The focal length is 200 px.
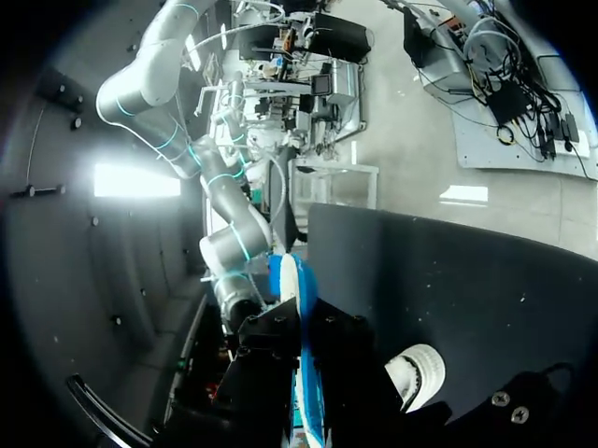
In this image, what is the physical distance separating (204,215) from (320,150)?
3114 mm

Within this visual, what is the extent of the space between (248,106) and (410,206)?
3.42 meters

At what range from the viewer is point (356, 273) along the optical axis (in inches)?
15.32

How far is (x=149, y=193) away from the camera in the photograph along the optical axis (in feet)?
6.12

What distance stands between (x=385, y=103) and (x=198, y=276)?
5136 millimetres

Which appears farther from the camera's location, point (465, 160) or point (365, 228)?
point (465, 160)

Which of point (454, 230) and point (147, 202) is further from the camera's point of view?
point (147, 202)

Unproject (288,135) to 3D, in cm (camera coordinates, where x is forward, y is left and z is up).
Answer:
(335.2, 29.9, 173.3)

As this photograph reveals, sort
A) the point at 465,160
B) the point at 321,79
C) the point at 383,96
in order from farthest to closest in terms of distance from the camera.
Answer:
the point at 321,79, the point at 383,96, the point at 465,160

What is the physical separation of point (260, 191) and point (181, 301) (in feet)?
10.61

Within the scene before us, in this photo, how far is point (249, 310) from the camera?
37.8 cm

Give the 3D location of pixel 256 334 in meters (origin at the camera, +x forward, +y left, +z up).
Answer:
(0.074, 0.020, -0.045)

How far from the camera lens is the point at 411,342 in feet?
0.71

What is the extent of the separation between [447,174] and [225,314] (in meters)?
1.11

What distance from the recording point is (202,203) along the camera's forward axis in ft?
13.54

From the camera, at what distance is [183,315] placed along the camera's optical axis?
335.8 cm

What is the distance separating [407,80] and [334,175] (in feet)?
4.66

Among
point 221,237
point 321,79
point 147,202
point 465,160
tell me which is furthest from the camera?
point 147,202

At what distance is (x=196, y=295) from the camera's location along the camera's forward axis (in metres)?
4.03

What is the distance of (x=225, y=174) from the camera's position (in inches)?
19.95

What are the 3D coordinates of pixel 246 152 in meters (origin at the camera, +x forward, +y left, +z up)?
(1.346, 0.433, 0.573)

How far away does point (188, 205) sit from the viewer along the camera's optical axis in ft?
13.43
